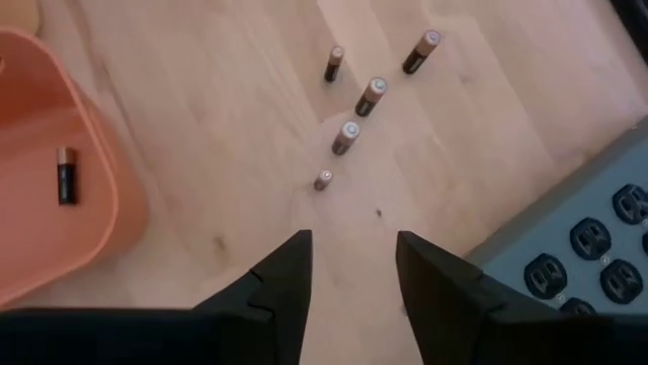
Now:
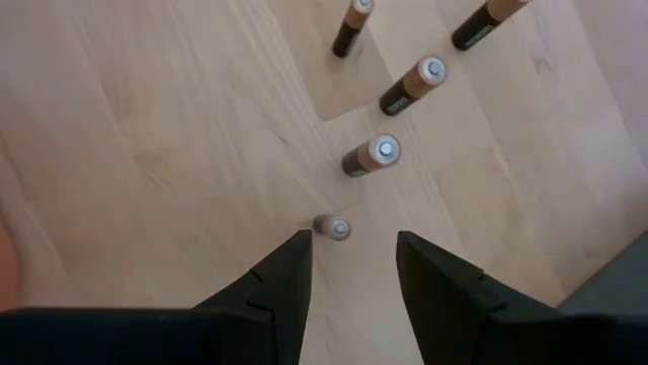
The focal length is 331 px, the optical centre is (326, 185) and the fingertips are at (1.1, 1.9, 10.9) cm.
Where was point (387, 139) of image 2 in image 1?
[352, 123]
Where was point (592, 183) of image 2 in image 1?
[506, 156]
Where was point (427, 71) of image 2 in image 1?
[374, 86]
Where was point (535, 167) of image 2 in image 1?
[463, 148]
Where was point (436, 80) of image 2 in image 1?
[380, 91]
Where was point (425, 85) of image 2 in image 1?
[376, 94]
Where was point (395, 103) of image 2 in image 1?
[362, 108]
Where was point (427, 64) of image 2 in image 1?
[374, 82]
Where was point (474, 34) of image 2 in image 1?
[413, 64]
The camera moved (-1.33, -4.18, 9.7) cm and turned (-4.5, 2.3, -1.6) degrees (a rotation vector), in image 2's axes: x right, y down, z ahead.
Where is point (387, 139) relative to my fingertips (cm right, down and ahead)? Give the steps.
In image 1: (352, 123)
Lens distortion: small
Without the rotation = (352, 123) rotated by (4.5, -2.3, 1.6) degrees = (341, 96)
Shift in x = 341 - 387 = -46 px
Pixels from centre = 341 - 326 = 15 px
Depth = (focal length × move right - pixels from centre × move ahead) / shift = (331 × (-1.33) - 15 × 9.7) / (-46) = (-440.23 - 145.5) / (-46) = -585.73 / (-46) = 12.7 cm
Right of the camera = (x - centre x) × depth / focal length = (387 - 326) × 12.7 / 331 = 2.3 cm
Down from the camera = (y - centre y) × depth / focal length = (139 - 185) × 12.7 / 331 = -1.8 cm
From the fingertips = (right, down, depth) - fingertips = (2.3, -1.8, 12.7) - (1.1, 1.9, 10.9) = (1.2, -3.7, 1.8) cm
Between the fingers? no
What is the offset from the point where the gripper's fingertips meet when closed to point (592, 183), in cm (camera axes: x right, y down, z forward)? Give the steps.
In image 1: (506, 156)
Lens distortion: small
Without the rotation = (506, 156) rotated by (4.5, -2.3, 1.6) degrees = (492, 135)
Shift in x = 492 - 592 = -100 px
Pixels from centre = 492 - 326 = 166 px
Depth = (focal length × move right - pixels from centre × move ahead) / shift = (331 × (-1.33) - 166 × 9.7) / (-100) = (-440.23 - 1610.2) / (-100) = -2050.43 / (-100) = 20.5 cm
Right of the camera ≈ 16.7 cm
Down from the camera ≈ -0.2 cm
From the fingertips = (right, down, depth) - fingertips = (16.7, -0.2, 20.5) - (1.1, 1.9, 10.9) = (15.6, -2.1, 9.6) cm
Between the fingers? no
